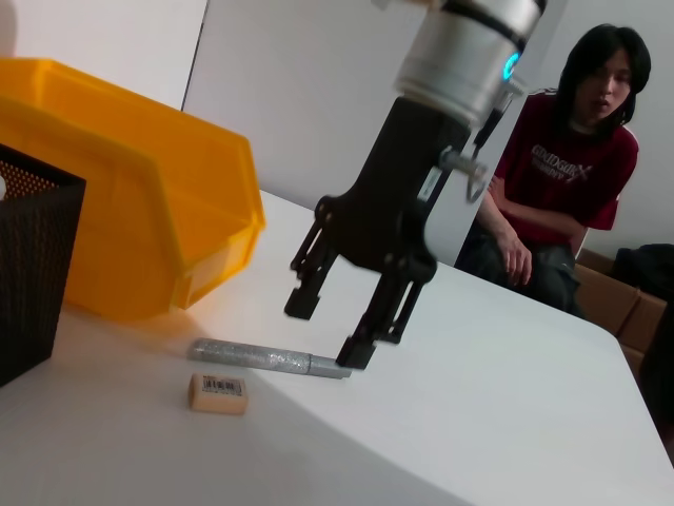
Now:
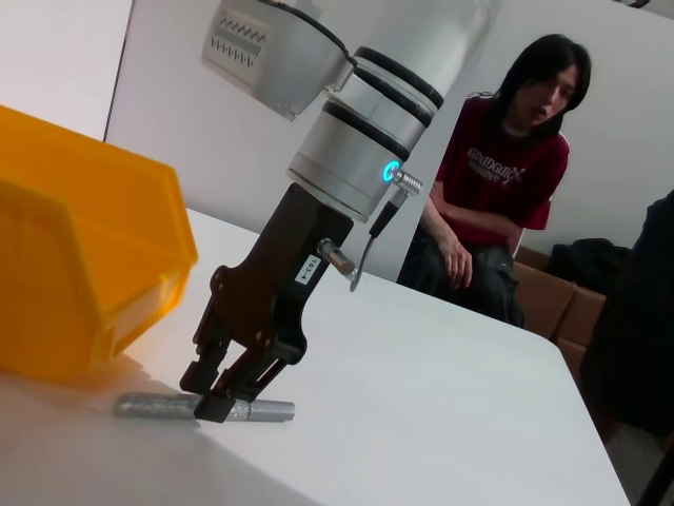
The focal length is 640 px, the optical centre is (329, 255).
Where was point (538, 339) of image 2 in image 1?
[599, 330]
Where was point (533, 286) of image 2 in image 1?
[595, 289]
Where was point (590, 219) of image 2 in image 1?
[658, 224]
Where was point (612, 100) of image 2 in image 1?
out of view
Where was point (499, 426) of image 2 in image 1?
[551, 402]
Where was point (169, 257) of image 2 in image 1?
[239, 222]
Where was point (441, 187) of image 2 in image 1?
[502, 184]
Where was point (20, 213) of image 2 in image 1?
[113, 167]
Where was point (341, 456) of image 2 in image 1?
[394, 413]
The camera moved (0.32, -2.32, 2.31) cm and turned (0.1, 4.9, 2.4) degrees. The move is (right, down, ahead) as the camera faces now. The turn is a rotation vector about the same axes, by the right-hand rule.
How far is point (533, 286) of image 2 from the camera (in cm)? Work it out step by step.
In image 1: (595, 289)
Lens distortion: small
Without the rotation = (595, 289) rotated by (-0.1, -4.9, -2.4) degrees = (534, 279)
Parallax in y = 279 - 286 = -7 px, too small to triangulate
Depth ~ 255.2 cm
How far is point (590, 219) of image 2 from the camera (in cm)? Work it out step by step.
In image 1: (658, 224)
Lens distortion: small
Without the rotation = (658, 224) rotated by (-0.1, -4.9, -2.4) degrees = (590, 214)
Parallax in y = 214 - 219 = -5 px, too small to triangulate
Depth ~ 280.9 cm
